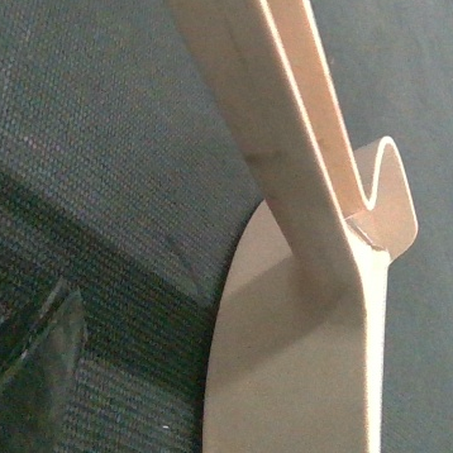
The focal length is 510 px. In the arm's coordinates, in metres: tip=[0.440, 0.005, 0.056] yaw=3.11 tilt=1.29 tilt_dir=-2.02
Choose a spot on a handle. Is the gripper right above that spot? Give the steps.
Handle: at (257, 61)
Spot straight below the gripper: (63, 327)
Offset right in the image ≈ -0.030 m (measured in the arm's xy plane; from this camera angle, the point appears right of the landing spot)
Offset up in the image ≈ 0.027 m
Image right, in the arm's axes = (cos(yaw), sin(yaw)) = (cos(3.11), sin(3.11)) = (-1.000, 0.032)
Image up, in the arm's axes = (-sin(yaw), cos(yaw)) = (-0.032, -1.000)
Move = offset right × image right + offset up × image up = -0.030 × (-1.000, 0.032) + 0.027 × (-0.032, -1.000) = (0.029, -0.028) m
Goal = tip + move = (0.440, 0.005) + (0.029, -0.028) = (0.469, -0.023) m
Length of the move = √(0.029² + (-0.028)²) = 0.040 m
Lined up (within 0.02 m)? 0.040 ≥ 0.02, so no
